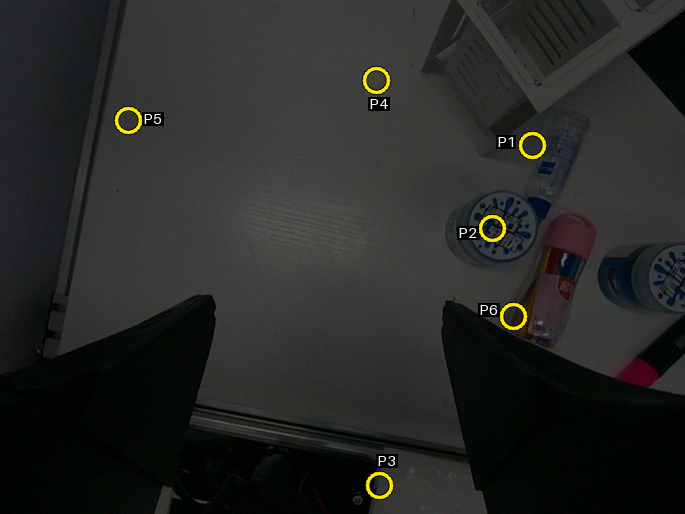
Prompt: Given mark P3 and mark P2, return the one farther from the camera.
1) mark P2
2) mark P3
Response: 2

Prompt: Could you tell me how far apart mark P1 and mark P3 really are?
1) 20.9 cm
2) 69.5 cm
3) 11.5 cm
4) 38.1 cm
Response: 4

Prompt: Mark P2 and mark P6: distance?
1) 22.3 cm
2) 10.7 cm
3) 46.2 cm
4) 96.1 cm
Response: 2

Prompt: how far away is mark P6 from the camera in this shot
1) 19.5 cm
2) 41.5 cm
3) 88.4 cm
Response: 2

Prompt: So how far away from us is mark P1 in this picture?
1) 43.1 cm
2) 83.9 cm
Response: 1

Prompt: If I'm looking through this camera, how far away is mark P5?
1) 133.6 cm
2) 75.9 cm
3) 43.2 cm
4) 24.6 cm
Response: 3

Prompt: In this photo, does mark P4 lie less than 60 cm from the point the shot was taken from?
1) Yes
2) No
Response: 1

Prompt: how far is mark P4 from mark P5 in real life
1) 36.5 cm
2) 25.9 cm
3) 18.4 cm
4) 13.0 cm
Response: 2

